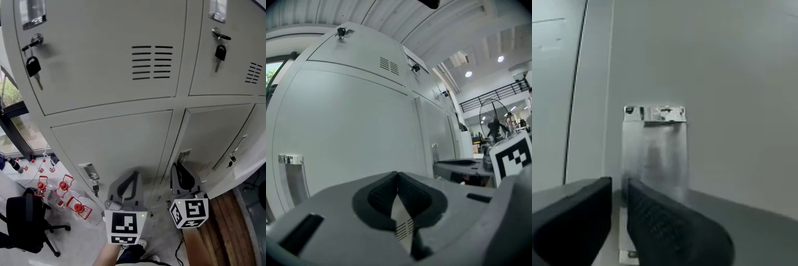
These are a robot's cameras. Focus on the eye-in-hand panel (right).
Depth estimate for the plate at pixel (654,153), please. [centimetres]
Roughly 14.0 centimetres.

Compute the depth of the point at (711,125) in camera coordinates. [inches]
Approximately 5.6 inches.

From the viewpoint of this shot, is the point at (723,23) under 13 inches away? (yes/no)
Yes.

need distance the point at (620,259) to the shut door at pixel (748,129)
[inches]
Just about 5.6 inches.

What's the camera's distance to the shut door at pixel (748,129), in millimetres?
Somewhere near 144 millimetres.

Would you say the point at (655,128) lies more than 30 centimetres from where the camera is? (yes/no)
No.

